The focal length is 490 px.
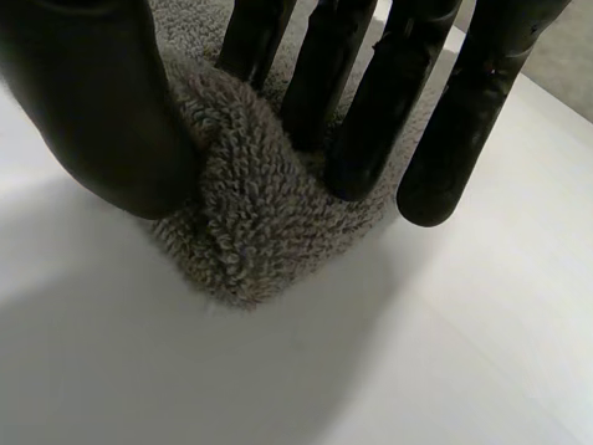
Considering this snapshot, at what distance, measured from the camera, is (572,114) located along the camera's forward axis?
56.5 centimetres

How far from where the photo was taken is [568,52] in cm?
57.8

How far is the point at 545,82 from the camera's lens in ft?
1.969

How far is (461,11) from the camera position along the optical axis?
61.9cm

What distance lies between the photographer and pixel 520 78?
57.7 cm

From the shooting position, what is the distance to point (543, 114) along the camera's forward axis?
1.652 ft
